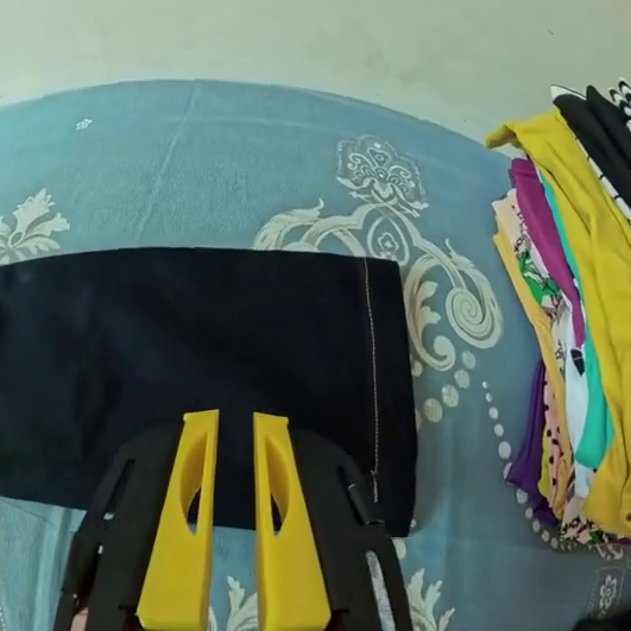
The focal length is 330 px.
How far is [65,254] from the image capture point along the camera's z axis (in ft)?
0.894

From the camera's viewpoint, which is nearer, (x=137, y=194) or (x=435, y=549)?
(x=435, y=549)

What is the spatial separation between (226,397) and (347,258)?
0.171 metres

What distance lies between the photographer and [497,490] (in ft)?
0.805

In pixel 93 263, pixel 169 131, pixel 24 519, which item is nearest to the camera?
pixel 24 519

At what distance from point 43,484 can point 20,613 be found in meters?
0.119

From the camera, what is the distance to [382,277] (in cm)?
31.6

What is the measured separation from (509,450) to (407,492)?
11.7cm

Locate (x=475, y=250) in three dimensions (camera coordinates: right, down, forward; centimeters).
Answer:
(18.2, -8.2, 37.2)

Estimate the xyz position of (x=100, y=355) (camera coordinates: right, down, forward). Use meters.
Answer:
(-0.172, 0.023, 0.231)

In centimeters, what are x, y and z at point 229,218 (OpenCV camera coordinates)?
(-7.9, -9.8, 32.3)

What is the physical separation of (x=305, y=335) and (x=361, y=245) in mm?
119

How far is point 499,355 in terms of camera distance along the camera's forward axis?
1.018 feet

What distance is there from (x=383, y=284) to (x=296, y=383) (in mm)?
127

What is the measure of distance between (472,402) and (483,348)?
5.7cm

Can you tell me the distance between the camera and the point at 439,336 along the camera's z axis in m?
0.303

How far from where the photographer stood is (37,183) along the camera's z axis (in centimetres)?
32.0

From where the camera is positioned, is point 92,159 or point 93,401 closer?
point 93,401

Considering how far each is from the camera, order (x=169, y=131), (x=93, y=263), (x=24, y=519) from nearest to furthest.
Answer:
(x=24, y=519) → (x=93, y=263) → (x=169, y=131)

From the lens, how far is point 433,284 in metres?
0.331

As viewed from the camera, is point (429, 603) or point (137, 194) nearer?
point (429, 603)

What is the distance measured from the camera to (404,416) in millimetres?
255

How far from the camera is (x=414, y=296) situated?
31.8 centimetres
